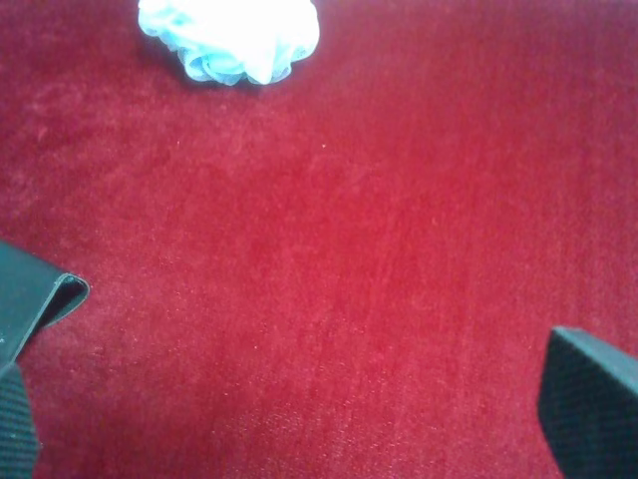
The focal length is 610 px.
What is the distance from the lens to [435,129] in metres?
0.485

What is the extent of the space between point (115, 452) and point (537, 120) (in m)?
0.386

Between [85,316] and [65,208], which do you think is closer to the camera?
[85,316]

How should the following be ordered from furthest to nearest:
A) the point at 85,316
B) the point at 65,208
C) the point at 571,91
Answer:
the point at 571,91 > the point at 65,208 > the point at 85,316

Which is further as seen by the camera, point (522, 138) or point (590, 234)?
point (522, 138)

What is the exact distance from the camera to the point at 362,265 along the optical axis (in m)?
0.419

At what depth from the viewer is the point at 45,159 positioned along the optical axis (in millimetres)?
477

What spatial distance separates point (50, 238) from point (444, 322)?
28.0cm

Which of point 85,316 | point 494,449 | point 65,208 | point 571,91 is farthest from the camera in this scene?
point 571,91

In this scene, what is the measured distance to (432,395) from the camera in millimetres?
370

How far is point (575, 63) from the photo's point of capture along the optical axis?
0.522 meters

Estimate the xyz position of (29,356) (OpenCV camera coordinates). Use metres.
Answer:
(-0.186, 0.066, 0.389)

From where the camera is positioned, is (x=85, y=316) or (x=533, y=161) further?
(x=533, y=161)

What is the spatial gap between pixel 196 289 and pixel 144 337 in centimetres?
4.6

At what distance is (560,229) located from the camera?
0.432 m

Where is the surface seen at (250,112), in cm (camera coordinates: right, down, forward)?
(-6.1, -11.4, 50.0)

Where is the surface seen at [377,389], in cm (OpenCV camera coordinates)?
(3.2, 8.4, 37.2)

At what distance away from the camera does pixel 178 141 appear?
0.484 meters

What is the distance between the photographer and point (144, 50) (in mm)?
543

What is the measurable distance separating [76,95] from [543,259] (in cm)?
39.3

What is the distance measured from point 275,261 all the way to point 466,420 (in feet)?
0.529

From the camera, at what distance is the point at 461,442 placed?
0.354 meters

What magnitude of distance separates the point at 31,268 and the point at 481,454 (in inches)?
11.41
